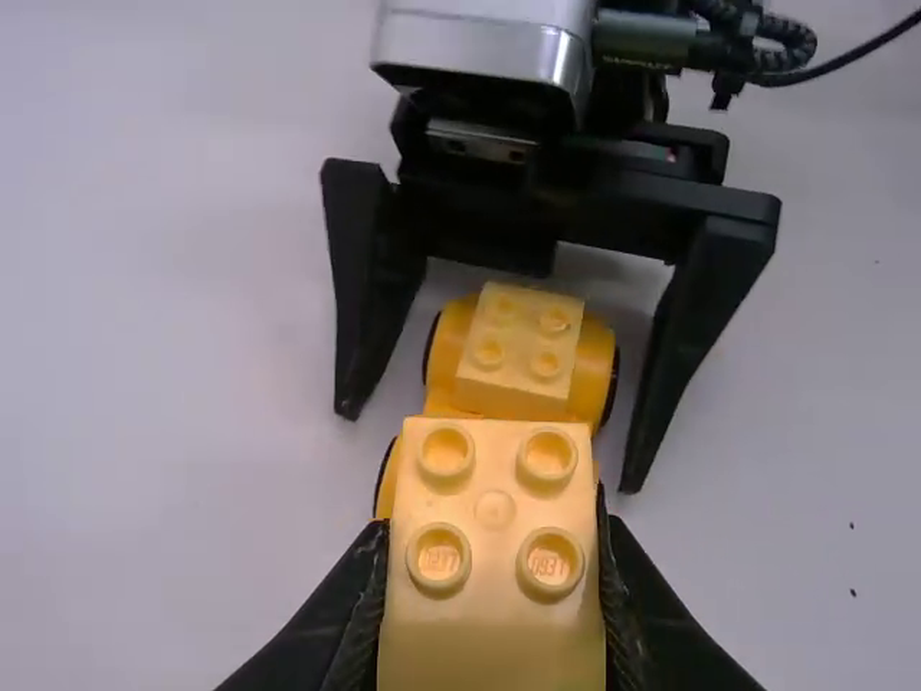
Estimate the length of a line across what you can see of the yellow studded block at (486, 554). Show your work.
Physical size ~ 3.1 cm
Edges: (390, 554), (596, 554)
Size in the image = 596 - 390 = 206 px
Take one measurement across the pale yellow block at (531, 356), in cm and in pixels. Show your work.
Physical size ~ 3.1 cm
Edges: (465, 344), (575, 364)
Size in the image = sqrt((575 - 465)**2 + (364 - 344)**2) = 112 px
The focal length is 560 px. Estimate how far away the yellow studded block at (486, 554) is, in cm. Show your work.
Distance = focal length * physical size / size in the image = 560 * 3.1 / 206 = 8.4 cm
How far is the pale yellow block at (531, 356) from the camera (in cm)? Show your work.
Distance = focal length * physical size / size in the image = 560 * 3.1 / 112 = 15.5 cm
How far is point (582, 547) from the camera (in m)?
0.085
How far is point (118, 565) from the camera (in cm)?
16.2
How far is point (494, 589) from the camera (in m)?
0.082
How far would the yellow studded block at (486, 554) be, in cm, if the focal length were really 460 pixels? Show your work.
Distance = focal length * physical size / size in the image = 460 * 3.1 / 206 = 6.9 cm
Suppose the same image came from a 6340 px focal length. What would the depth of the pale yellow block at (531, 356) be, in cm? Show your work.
Distance = focal length * physical size / size in the image = 6340 * 3.1 / 112 = 175.5 cm
